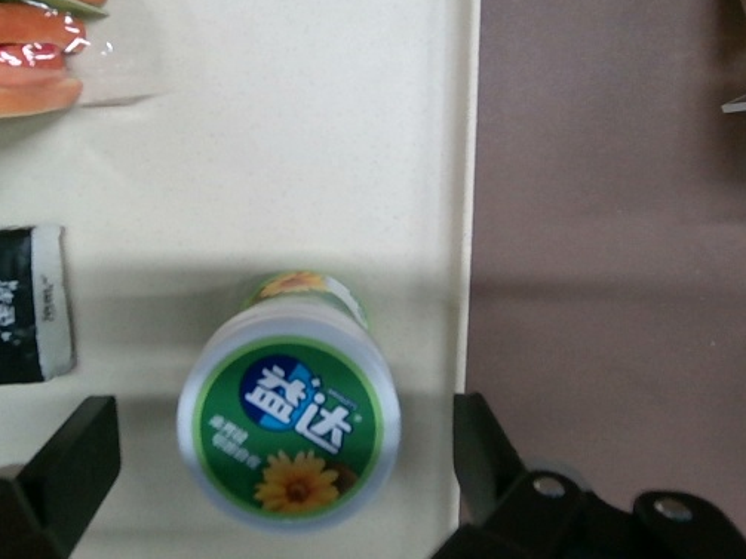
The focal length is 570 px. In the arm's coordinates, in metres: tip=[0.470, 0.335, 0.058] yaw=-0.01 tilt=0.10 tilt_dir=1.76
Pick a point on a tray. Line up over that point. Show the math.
Tray: pixel (306, 140)
Where the gripper would land: (291, 400)
Error right in the image ≈ 0.002 m
Error up in the image ≈ 0.075 m
Image right, in the arm's axes = (cos(yaw), sin(yaw)) = (cos(-0.01), sin(-0.01)) = (1.000, -0.010)
Image up, in the arm's axes = (-sin(yaw), cos(yaw)) = (0.010, 1.000)
Move = error right * image right + error up * image up = 0.002 * (1.000, -0.010) + 0.075 * (0.010, 1.000) = (0.003, 0.075) m
Target = tip + move = (0.470, 0.335) + (0.003, 0.075) = (0.473, 0.410) m
Distance to move = sqrt(0.003^2 + 0.075^2) = 0.075 m
Lined up before the move (within 0.02 m)? 0.075 >= 0.02, so no
